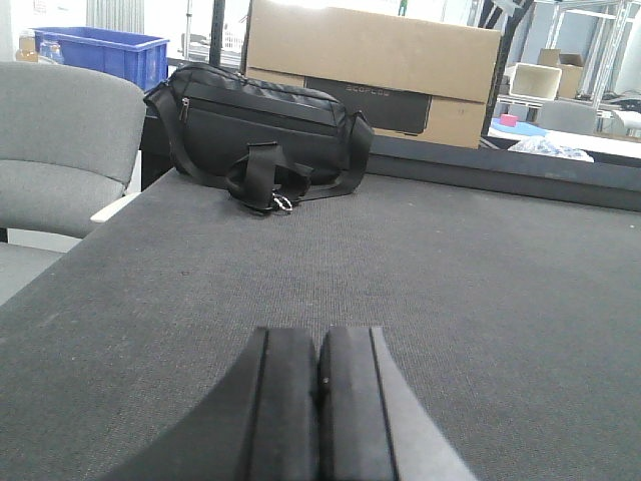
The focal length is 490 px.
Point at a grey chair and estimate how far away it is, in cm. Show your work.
Position in the image: (60, 139)
Edge pixels: (72, 67), (72, 235)
Size in the image = 235 - 67 = 168 px
Actual size: about 39.7 cm
Distance from the camera = focal length * actual size / size in the image = 490 * 39.7 / 168 = 115.8 cm
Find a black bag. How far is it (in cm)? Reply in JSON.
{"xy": [260, 125], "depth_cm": 77.4}
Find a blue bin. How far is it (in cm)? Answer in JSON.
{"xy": [111, 59], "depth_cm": 143.0}
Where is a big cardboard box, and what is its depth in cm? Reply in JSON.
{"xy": [372, 59], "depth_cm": 89.6}
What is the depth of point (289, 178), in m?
0.723
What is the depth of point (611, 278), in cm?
61.4
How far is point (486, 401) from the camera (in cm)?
35.8
